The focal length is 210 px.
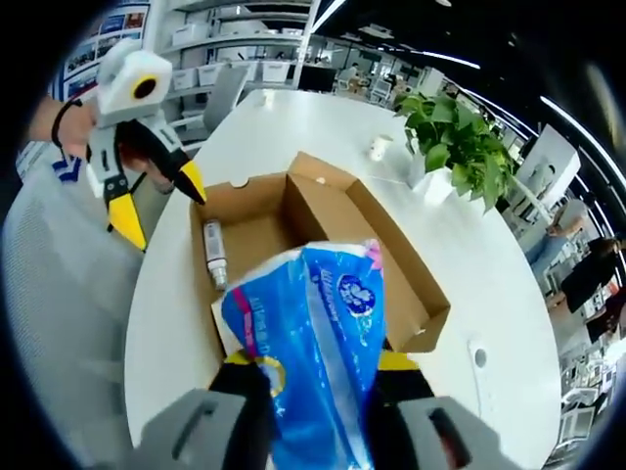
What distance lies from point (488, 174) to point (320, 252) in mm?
457

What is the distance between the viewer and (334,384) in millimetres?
68

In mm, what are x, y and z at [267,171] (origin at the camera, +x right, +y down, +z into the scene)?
(-128, -189, 447)

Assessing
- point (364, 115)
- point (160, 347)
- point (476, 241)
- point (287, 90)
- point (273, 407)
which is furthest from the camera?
point (287, 90)

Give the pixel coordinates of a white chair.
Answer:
(58, 294)

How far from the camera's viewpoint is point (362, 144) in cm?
66.1

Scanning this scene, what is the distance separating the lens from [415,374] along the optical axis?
0.073 m

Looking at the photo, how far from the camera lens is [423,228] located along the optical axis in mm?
445

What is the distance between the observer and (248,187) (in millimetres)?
287

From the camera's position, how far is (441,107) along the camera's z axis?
297 mm

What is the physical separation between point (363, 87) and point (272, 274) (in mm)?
5515

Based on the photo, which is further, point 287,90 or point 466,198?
point 287,90

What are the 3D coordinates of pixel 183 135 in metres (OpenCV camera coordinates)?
(-1.534, -1.295, 1.631)

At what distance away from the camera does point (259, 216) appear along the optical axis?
1.145 feet

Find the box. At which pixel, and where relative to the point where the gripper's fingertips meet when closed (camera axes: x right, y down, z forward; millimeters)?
(391, 255), offset (109, -51, 215)

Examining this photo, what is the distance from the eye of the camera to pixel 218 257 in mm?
261

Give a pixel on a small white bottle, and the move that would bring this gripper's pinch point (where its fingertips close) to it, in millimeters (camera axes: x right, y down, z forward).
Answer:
[214, 253], offset (-162, -54, 136)

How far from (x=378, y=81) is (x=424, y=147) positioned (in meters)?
5.151

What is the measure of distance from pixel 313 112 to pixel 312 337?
100.9cm

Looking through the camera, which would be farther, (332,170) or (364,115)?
(364,115)
